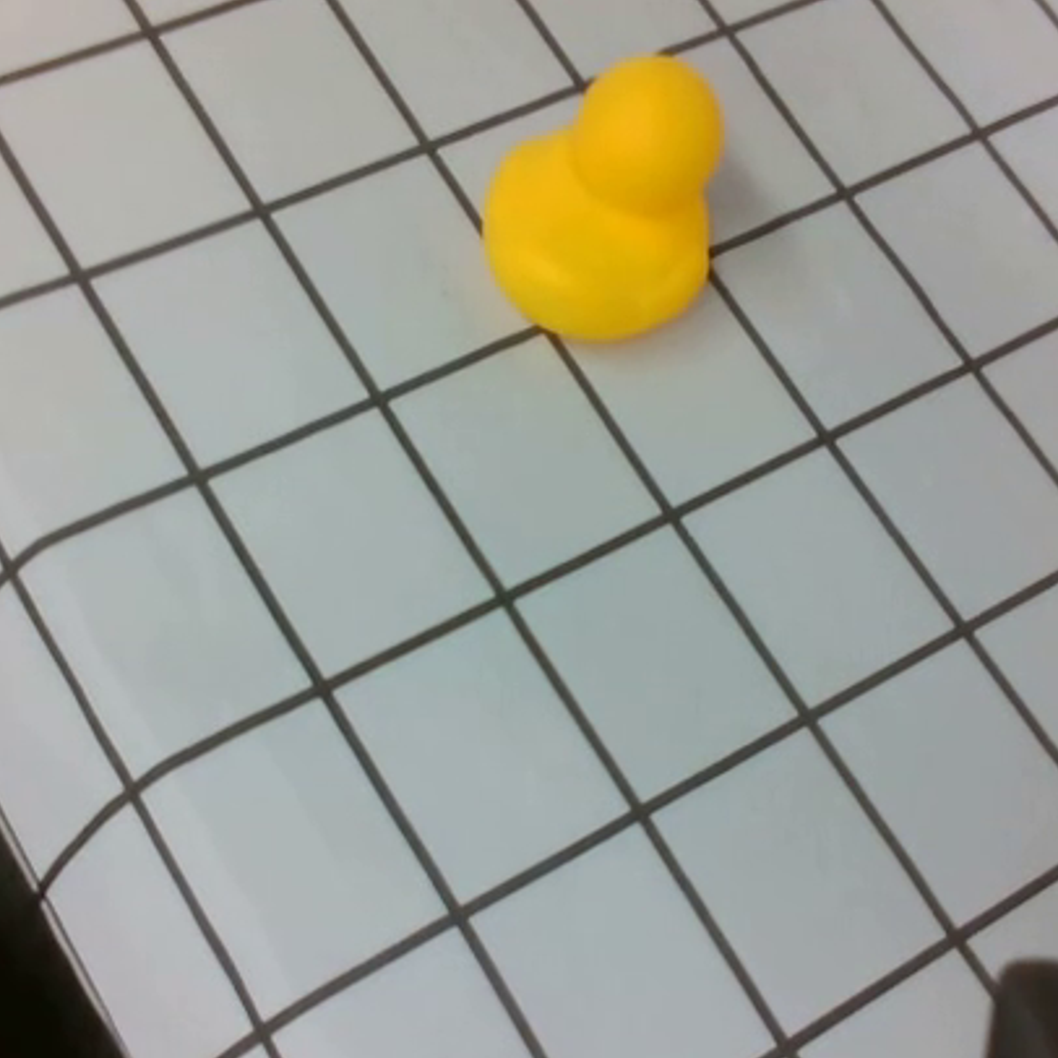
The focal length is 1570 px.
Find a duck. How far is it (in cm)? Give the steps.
Position in the image: (605, 191)
Endpoints: (601, 76), (601, 340)
Span in the image = 340 - 76 = 264 px
Actual span ≈ 4.9 cm
Distance from the camera = focal length × actual span / span in the image = 1570 × 4.9 / 264 = 29.1 cm
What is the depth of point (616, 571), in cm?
29.9
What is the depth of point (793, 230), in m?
0.338
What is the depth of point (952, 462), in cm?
31.8
